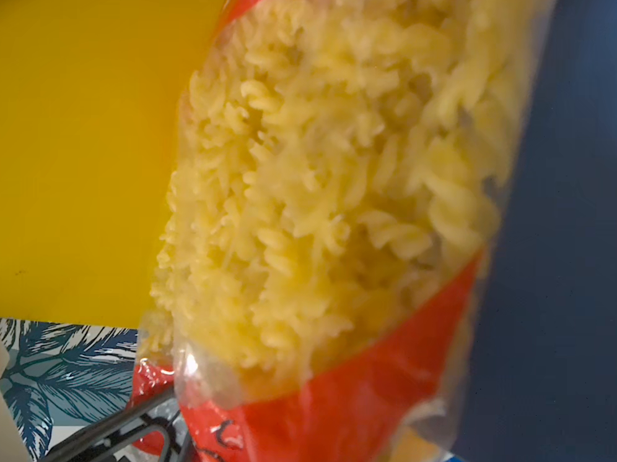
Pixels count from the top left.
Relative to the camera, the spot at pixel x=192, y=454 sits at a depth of 13.8 centimetres.
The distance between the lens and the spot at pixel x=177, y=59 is 20.5 centimetres.
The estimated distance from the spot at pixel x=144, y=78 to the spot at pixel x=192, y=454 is 15.5 centimetres.
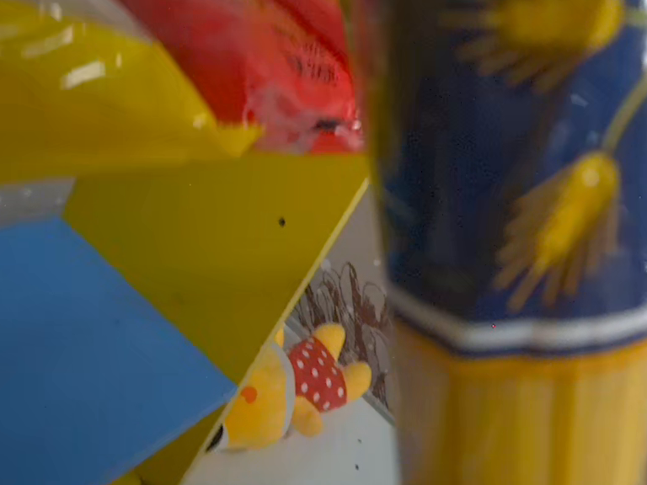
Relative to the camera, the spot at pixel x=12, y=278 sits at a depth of 48.2 centimetres.
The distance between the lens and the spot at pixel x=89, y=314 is 48.6 centimetres.
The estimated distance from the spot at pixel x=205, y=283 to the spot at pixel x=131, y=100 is 36.4 centimetres.
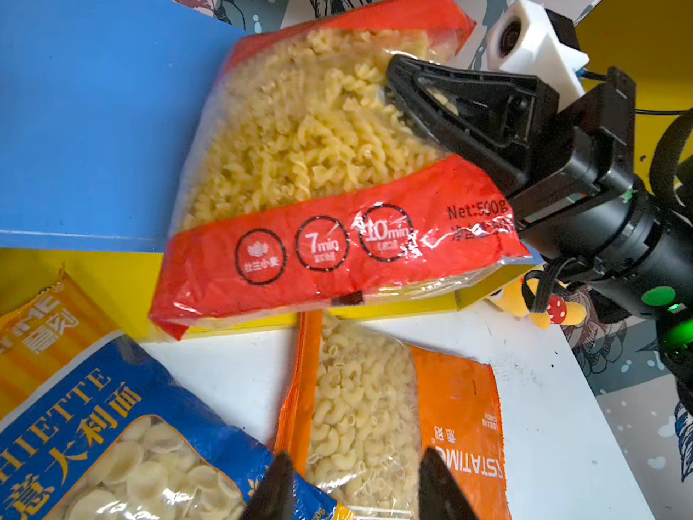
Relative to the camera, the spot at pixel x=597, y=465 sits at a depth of 53.9 centimetres.
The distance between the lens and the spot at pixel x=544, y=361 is 59.3 centimetres.
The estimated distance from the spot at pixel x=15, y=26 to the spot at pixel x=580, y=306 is 71.4 centimetres.
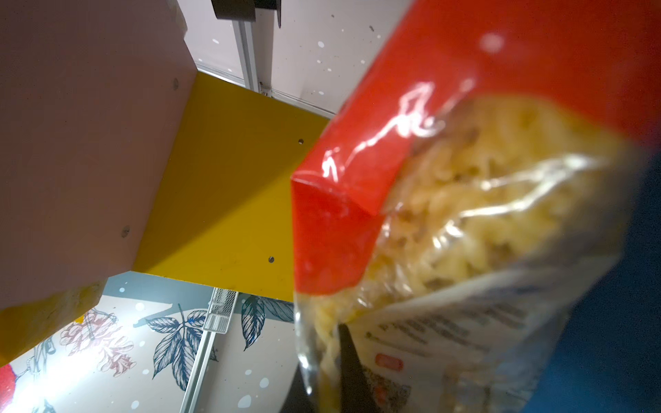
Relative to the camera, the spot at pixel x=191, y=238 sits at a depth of 23.3 centimetres.
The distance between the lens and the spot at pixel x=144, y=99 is 18.1 centimetres.
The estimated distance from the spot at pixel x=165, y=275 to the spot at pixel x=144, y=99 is 14.9 centimetres.
